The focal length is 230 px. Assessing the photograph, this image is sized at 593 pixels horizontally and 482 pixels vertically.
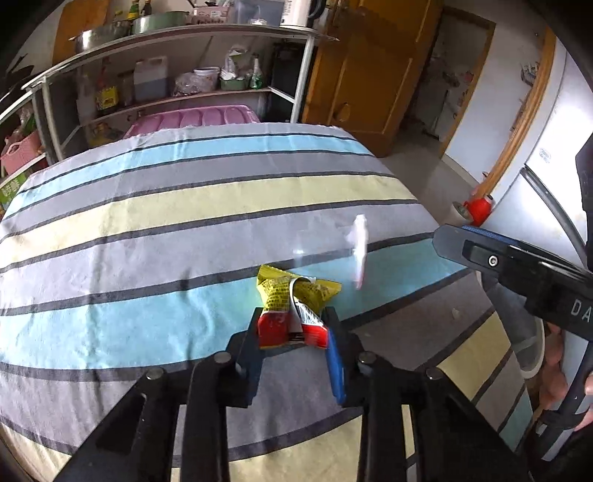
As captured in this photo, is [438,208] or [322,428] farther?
[438,208]

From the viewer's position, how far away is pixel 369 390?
6.3cm

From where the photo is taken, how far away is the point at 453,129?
5.601 ft

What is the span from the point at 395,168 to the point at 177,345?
1730 mm

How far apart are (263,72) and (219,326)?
1.25 meters

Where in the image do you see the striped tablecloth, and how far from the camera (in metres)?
(185, 230), 0.157 metres

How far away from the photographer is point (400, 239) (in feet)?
0.63

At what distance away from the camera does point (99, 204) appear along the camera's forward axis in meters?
0.15

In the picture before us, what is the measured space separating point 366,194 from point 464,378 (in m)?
0.20

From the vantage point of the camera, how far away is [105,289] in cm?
11.4

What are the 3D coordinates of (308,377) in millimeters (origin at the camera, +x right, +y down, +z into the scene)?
(8, 67, 111)

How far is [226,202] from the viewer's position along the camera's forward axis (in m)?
0.18

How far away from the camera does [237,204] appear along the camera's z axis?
18.2 cm

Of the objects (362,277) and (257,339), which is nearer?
(257,339)

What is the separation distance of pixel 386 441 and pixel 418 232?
8.12 inches

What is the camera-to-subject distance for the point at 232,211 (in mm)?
176

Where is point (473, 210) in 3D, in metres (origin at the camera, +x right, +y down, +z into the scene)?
(0.935, -0.228, 0.897)

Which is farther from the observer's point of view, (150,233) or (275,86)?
(275,86)
